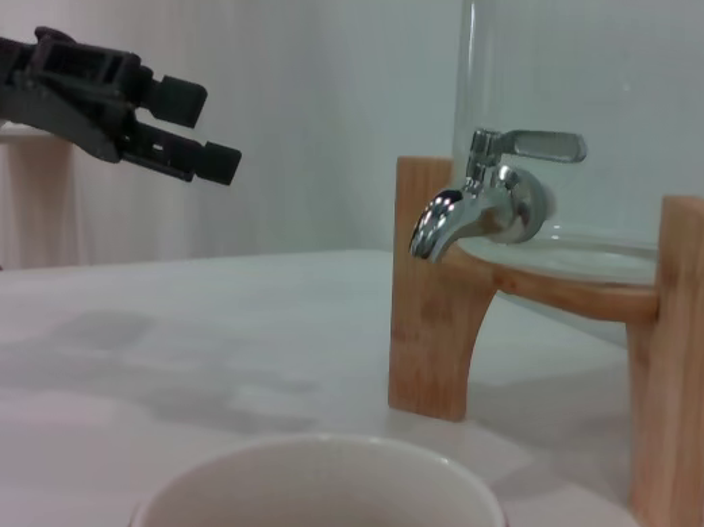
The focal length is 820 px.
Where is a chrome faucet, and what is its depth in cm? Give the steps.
Pixel: (500, 204)
Endpoints: (466, 175), (541, 224)
Span in the image = √((541 - 466)² + (224 - 175)²) = 90 px
Physical span ≈ 4.0 cm
Depth = focal length × physical span / span in the image = 820 × 4.0 / 90 = 36.4 cm
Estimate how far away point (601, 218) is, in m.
0.341
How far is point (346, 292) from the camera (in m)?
0.719
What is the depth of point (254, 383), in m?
0.501
